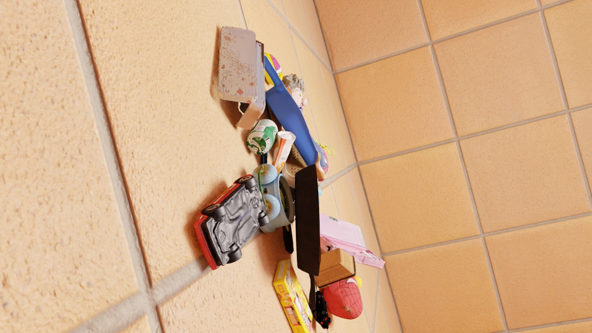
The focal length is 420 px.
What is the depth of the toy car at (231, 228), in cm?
63.7
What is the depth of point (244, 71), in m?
0.81
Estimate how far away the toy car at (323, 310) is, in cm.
100.8
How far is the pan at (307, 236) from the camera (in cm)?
90.3
